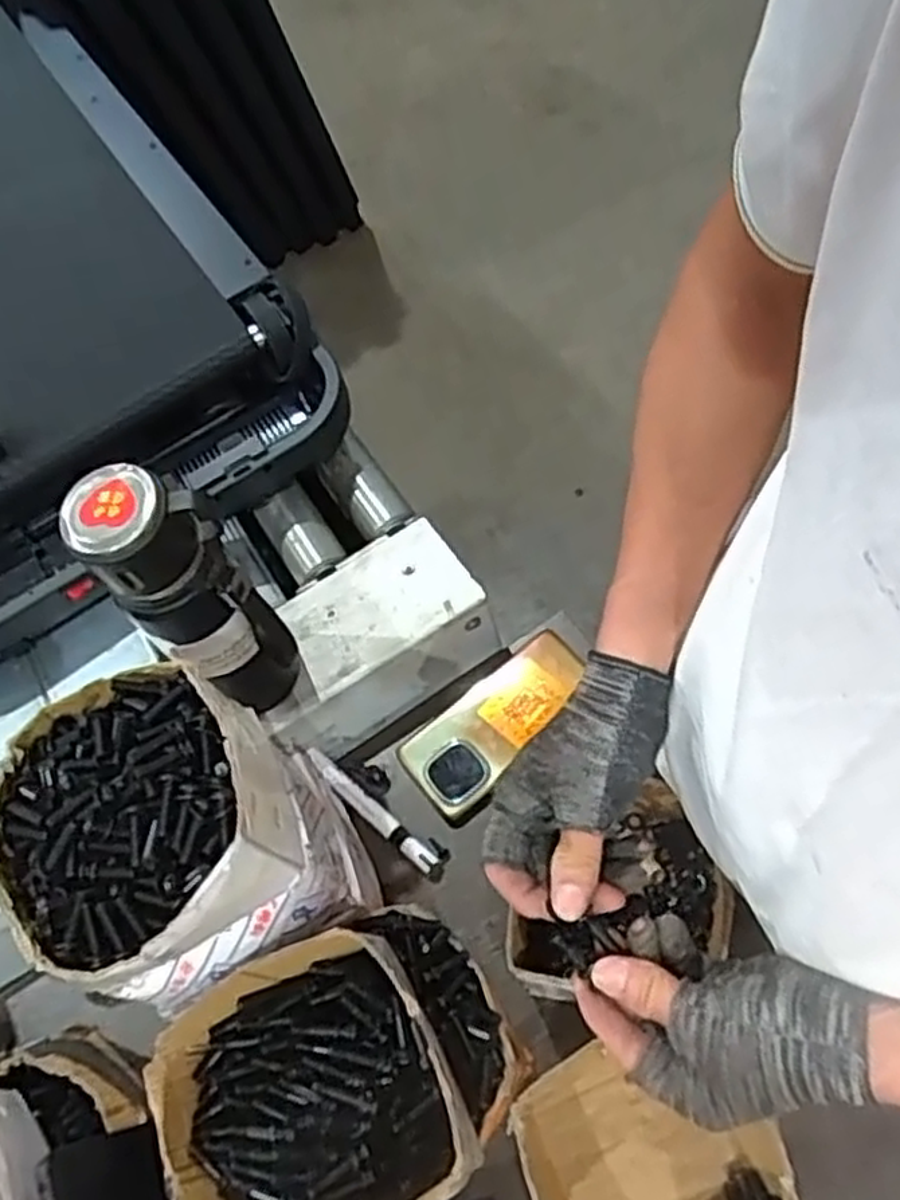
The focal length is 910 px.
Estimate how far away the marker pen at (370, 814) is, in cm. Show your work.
Edge pixels: (306, 753), (446, 862)
Actual size across the line of sight ≈ 14.0 cm
Size in pixels = √((446 - 306)² + (862 - 753)²) = 177 px
Distance from the camera = focal length × actual size / size in pixels = 910 × 14.0 / 177 = 72.0 cm
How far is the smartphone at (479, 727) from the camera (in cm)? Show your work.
Edge pixels: (423, 794), (583, 657)
Actual size across the line of sight ≈ 17.0 cm
Size in pixels = √((583 - 423)² + (794 - 657)²) = 211 px
Distance from the camera = focal length × actual size / size in pixels = 910 × 17.0 / 211 = 73.3 cm
